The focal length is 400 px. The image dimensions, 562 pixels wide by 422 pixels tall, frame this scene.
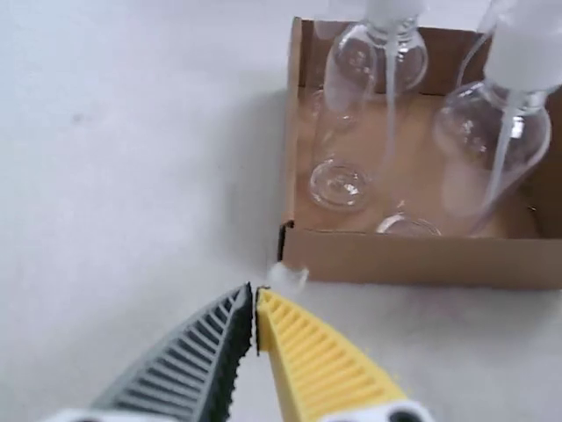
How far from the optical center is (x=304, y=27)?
0.307 meters

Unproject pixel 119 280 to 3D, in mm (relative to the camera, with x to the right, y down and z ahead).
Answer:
(-102, 43, 248)

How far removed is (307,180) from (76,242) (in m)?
0.167

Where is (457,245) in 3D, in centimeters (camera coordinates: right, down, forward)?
(9.5, 1.8, 21.6)

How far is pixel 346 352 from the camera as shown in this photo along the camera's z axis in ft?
0.326

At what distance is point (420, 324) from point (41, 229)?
0.824ft

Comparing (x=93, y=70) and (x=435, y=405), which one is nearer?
(x=435, y=405)

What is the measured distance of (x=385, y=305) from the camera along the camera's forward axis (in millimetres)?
249

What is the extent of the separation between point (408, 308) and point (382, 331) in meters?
0.024

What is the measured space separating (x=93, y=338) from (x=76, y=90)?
0.218 metres

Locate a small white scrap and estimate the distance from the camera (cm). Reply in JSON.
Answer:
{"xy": [285, 277], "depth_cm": 25.1}

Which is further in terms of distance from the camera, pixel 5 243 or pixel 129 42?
pixel 129 42

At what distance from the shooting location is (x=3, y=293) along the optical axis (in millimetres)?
241

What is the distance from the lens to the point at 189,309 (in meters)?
0.239

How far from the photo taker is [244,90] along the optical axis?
1.127 feet

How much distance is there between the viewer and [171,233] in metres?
0.268

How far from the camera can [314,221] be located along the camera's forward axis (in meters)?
0.288
